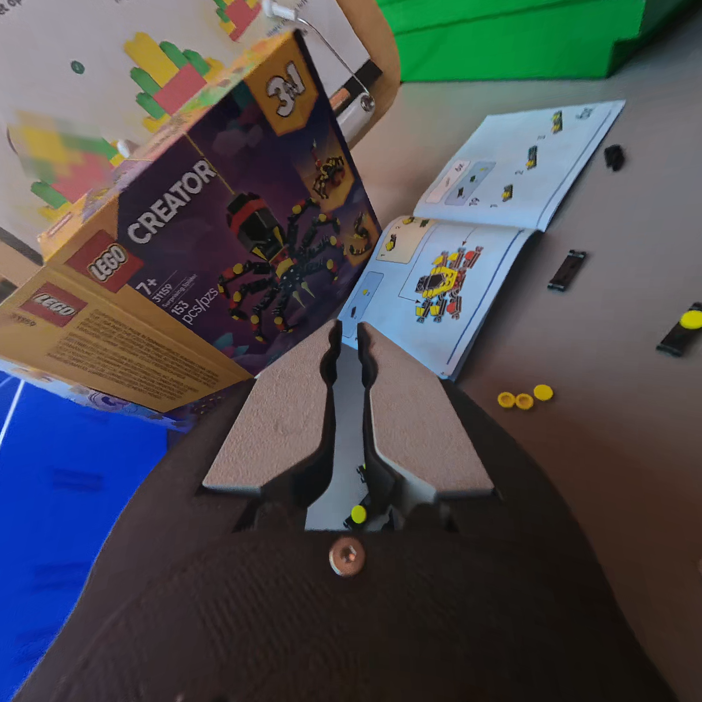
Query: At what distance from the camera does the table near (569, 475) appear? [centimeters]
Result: It's about 12.9 cm away.
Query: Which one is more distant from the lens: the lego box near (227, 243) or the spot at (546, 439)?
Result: The lego box near (227, 243) is the farther one.
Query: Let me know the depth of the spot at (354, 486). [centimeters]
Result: I'd say 16.5 cm.
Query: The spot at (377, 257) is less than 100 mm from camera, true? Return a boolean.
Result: false
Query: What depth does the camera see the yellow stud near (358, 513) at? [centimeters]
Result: 15.1 cm.
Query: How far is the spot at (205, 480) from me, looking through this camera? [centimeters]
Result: Somewhere near 6.5 cm.
